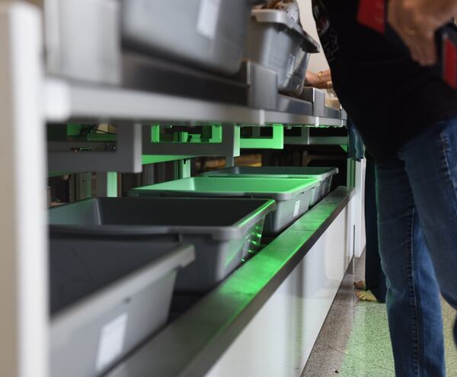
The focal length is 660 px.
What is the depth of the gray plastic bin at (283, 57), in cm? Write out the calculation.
Opposite edges: (251, 14), (306, 70)
True size ≈ 18.4 cm
Size in pixels = √((306 − 251)² + (70 − 14)²) = 78 px
Distance from the camera = focal length × true size ÷ size in pixels = 660 × 18.4 ÷ 78 = 155.7 cm
